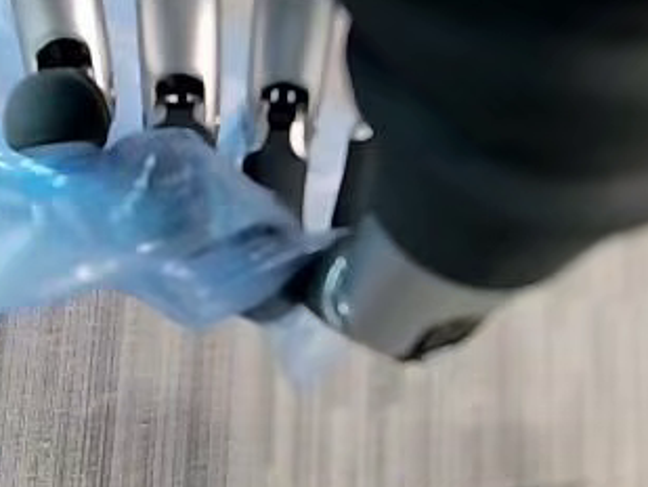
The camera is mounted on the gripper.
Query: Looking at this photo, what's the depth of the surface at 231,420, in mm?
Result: 677 mm
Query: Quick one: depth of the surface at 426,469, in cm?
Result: 88.6 cm
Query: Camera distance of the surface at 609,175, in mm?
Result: 72 mm
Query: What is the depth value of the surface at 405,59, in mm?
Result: 65 mm
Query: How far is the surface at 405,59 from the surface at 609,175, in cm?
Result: 2.6 cm
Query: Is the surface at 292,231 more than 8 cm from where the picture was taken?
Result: Yes
